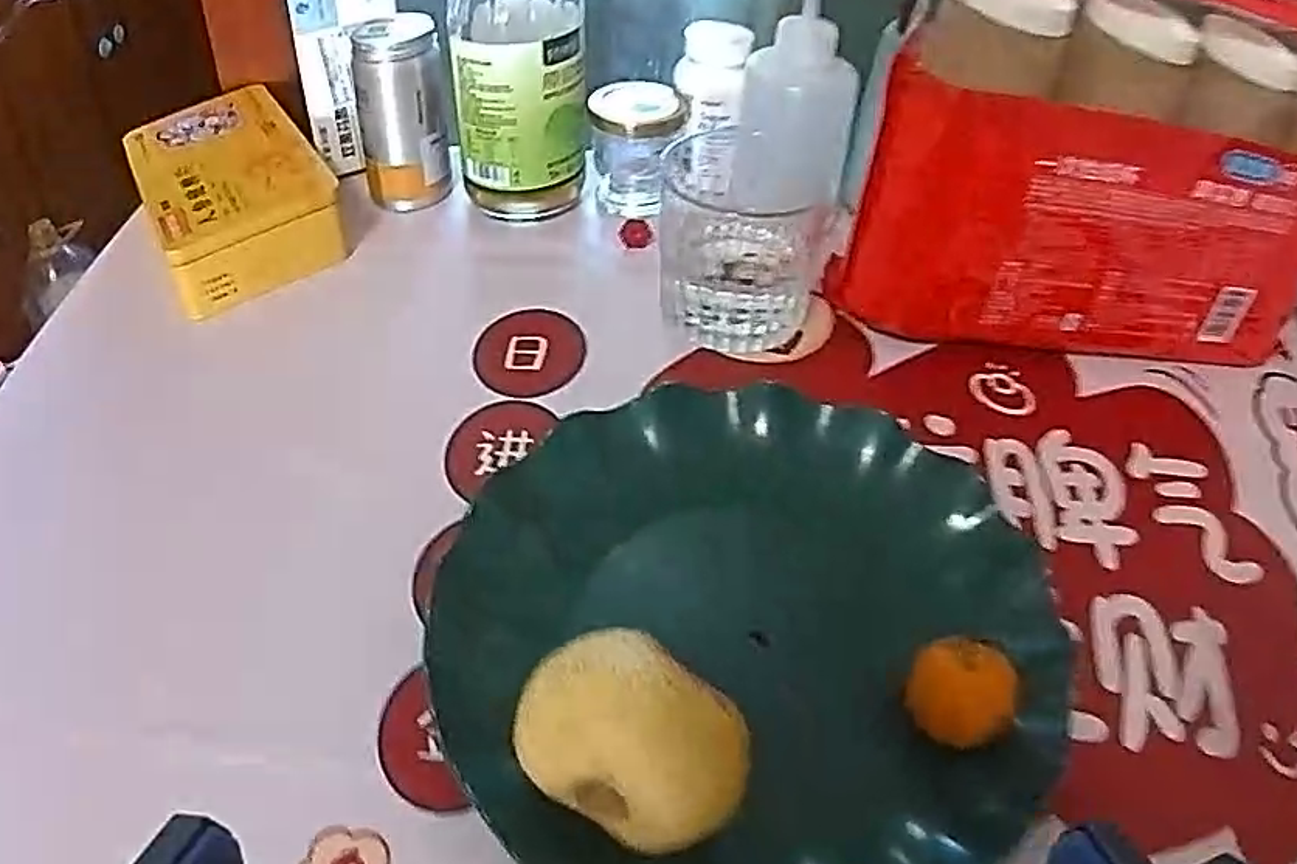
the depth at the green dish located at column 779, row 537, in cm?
Around 38.3 centimeters.
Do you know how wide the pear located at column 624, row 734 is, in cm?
Maybe 7.5 centimeters.
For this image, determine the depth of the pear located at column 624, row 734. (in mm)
Roughly 267 millimeters.
